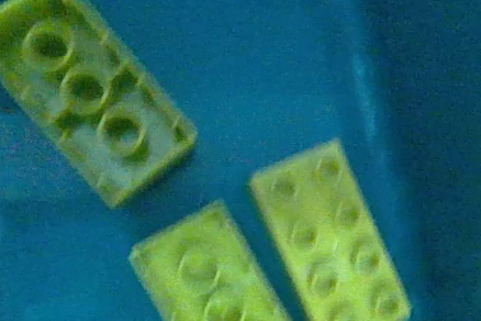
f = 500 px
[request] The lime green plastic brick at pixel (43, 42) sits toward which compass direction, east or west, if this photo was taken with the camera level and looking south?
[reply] east
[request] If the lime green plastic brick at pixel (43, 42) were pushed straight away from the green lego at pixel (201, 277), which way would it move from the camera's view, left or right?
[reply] left
